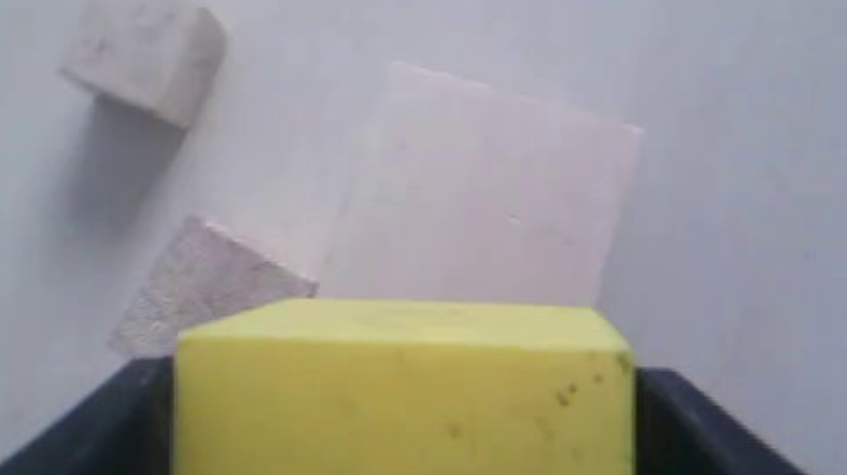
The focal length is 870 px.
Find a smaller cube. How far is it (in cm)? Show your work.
Position in the image: (146, 48)
Opposite edges: (81, 21), (214, 75)
Size in the image = √((214 − 81)² + (75 − 21)²) = 144 px
Actual size ≈ 5.1 cm
Distance from the camera = focal length × actual size ÷ size in the image = 870 × 5.1 ÷ 144 = 30.8 cm
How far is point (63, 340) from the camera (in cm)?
32.9
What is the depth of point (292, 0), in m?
0.343
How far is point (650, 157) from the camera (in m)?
0.337
